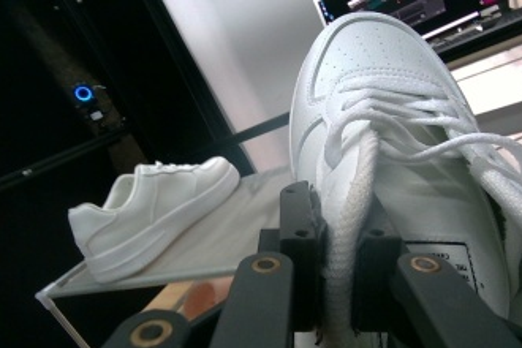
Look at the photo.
[request] Edge to edge, how wide is the white sneaker seen at (162,196)? Report lengths in centimetres.
[reply] ~9.8 centimeters
[request] please estimate depth for the white sneaker seen at (162,196)
Report lengths in centimetres.
[reply] ~45.6 centimeters
[request] Compute the real length of the white sneaker seen at (162,196). Report lengths in centimetres.
[reply] ~24.7 centimeters
